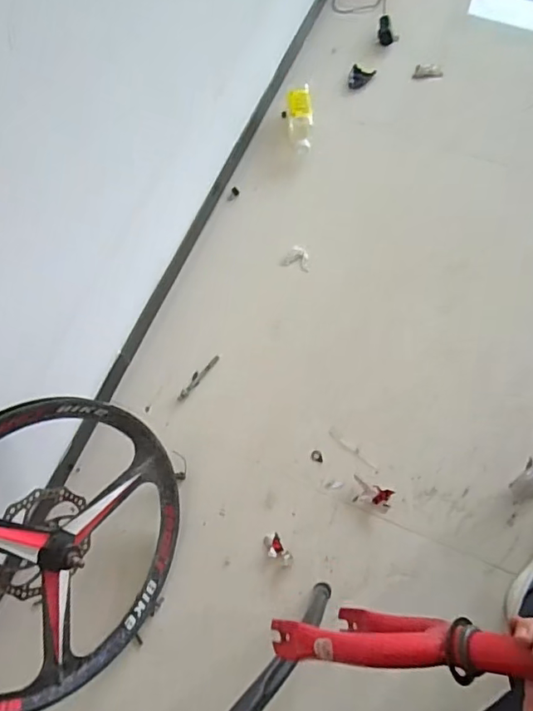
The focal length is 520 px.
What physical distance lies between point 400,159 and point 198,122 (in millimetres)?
541

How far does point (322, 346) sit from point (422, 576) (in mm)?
430

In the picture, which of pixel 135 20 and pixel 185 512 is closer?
pixel 135 20

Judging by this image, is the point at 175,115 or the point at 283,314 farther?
the point at 283,314

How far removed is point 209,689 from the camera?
807 millimetres

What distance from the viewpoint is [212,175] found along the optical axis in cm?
103.9

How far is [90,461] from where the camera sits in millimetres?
943

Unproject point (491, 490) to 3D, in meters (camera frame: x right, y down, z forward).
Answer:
(0.386, 0.231, 0.898)

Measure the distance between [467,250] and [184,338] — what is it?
2.090 feet

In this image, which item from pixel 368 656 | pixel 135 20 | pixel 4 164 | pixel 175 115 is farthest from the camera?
pixel 175 115

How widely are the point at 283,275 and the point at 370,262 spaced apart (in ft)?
0.620

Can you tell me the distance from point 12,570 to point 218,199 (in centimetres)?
79.4

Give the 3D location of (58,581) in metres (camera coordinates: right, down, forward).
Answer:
(-0.283, 0.306, 0.713)

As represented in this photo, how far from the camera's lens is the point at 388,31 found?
123.8 cm

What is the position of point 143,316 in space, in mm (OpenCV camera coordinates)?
(-230, -72, 979)

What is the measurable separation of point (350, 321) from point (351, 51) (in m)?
0.678

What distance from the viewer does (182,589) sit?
0.860 meters

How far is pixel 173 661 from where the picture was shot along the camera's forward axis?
0.822 meters

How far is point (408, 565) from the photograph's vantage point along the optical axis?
0.865m

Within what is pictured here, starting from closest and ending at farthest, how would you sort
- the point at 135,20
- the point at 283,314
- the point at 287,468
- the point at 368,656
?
the point at 368,656, the point at 135,20, the point at 287,468, the point at 283,314

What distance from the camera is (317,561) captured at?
0.867 metres

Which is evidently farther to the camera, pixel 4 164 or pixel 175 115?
pixel 175 115

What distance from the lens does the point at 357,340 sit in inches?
39.62
